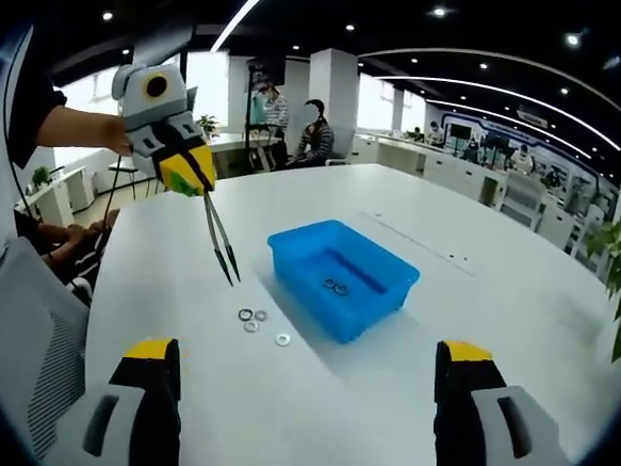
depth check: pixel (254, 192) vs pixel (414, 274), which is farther pixel (254, 192)
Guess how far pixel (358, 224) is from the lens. approx. 0.47 m
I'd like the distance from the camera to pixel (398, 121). approx. 5.53 m
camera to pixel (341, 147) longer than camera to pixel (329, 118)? no
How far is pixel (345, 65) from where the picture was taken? approx. 3.48 m
